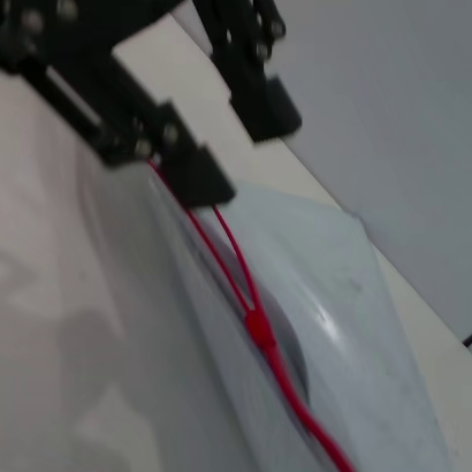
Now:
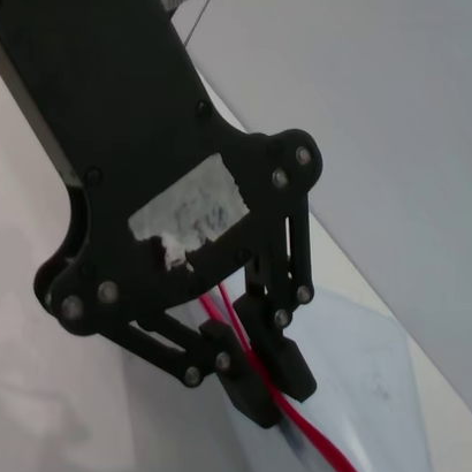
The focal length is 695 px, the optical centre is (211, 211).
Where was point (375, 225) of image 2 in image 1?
[339, 140]
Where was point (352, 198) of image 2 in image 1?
[315, 115]
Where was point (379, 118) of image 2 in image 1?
[338, 27]
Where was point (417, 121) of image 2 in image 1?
[377, 26]
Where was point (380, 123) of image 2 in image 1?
[340, 33]
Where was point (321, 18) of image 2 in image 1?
out of view
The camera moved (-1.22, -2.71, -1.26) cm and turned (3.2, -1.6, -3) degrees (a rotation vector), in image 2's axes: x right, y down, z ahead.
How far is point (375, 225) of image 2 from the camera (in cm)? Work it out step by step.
Match in image 1: (339, 140)
Lens distortion: small
With the camera's turn undone = (339, 140) rotated by (-3.2, 1.6, 3) degrees = (361, 186)
Shift in y = 186 − 225 = -39 px
Pixels from centre = 186 − 211 = -25 px
Depth = (focal length × move down − pixels from centre × move ahead) ÷ shift = (695 × (-2.71) − (-25) × (-1.26)) ÷ (-39) = (-1883.45 − 31.5) ÷ (-39) = -1914.95 ÷ (-39) = 49.1 cm
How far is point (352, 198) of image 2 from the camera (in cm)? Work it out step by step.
Match in image 1: (315, 115)
Lens distortion: small
With the camera's turn undone = (315, 115) rotated by (-3.2, 1.6, 3) degrees = (338, 160)
Shift in y = 160 − 198 = -38 px
Pixels from centre = 160 − 211 = -51 px
Depth = (focal length × move down − pixels from centre × move ahead) ÷ shift = (695 × (-2.71) − (-51) × (-1.26)) ÷ (-38) = (-1883.45 − 64.26) ÷ (-38) = -1947.71 ÷ (-38) = 51.3 cm
